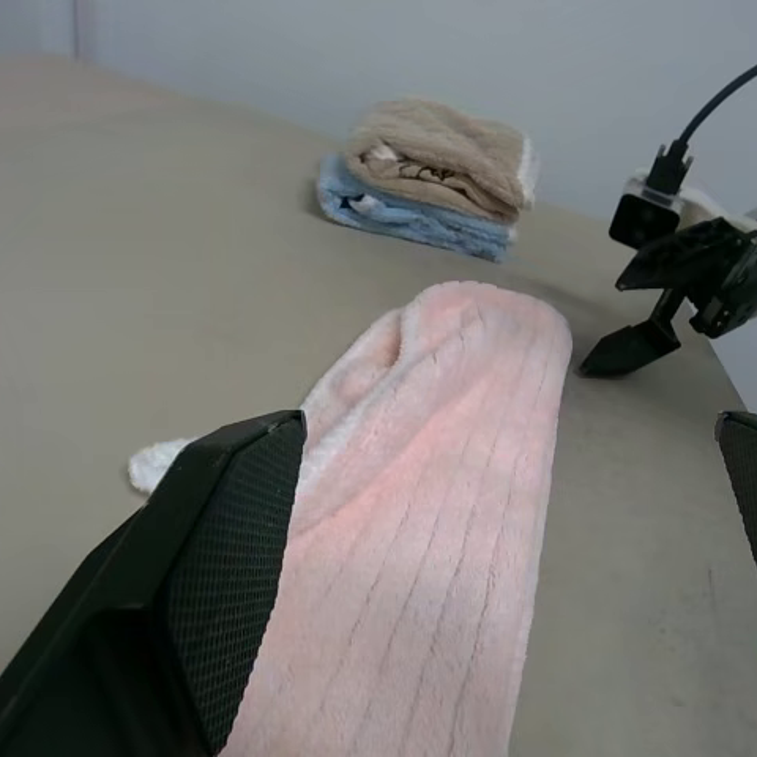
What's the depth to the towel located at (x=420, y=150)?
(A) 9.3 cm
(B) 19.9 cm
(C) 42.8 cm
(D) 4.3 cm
C
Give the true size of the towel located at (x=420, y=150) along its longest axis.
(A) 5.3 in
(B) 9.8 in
A
